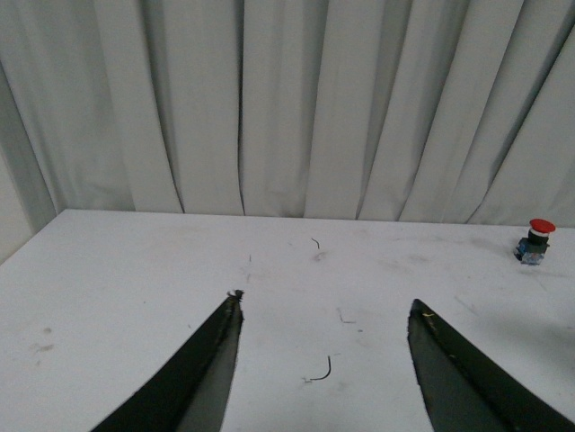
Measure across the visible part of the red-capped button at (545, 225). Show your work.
True size ≈ 3.8 cm
Endpoints: (531, 225), (554, 225)
Size in pixels = 554 - 531 = 23 px
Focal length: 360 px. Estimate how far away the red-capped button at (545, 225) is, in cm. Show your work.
Depth = focal length × true size / size in pixels = 360 × 3.8 / 23 = 59.5 cm
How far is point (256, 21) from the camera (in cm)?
50.6
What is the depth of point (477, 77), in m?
0.54
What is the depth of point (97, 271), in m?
0.57
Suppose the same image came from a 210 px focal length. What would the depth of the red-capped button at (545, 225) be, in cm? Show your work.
Depth = focal length × true size / size in pixels = 210 × 3.8 / 23 = 34.7 cm
